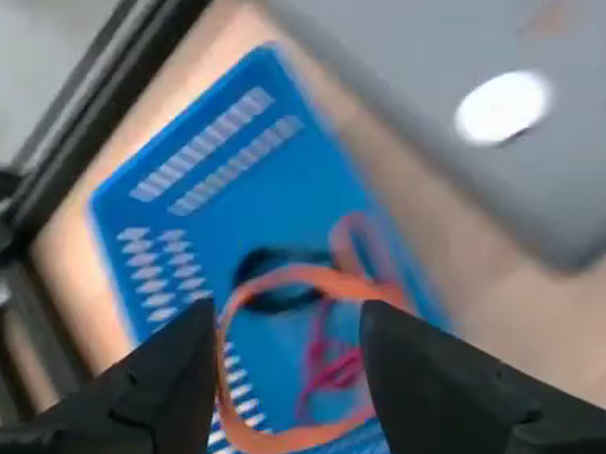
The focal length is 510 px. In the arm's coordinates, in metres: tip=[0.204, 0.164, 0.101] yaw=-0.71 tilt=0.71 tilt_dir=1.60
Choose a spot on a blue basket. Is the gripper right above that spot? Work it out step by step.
Blue basket: pixel (240, 183)
Where the gripper would land: (406, 311)
Gap right in the picture ≈ -0.073 m
Gap up in the picture ≈ 0.061 m
Picture right, in the arm's axes = (cos(yaw), sin(yaw)) = (cos(-0.71), sin(-0.71)) = (0.758, -0.652)
Picture up, in the arm's axes = (-sin(yaw), cos(yaw)) = (0.652, 0.758)
Move = gap right × picture right + gap up × picture up = -0.073 × (0.758, -0.652) + 0.061 × (0.652, 0.758) = (-0.016, 0.094) m
Goal = tip + move = (0.204, 0.164) + (-0.016, 0.094) = (0.188, 0.258) m
Length of the move = √((-0.016)² + 0.094²) = 0.095 m
Lined up (within 0.02 m)? 0.095 ≥ 0.02, so no
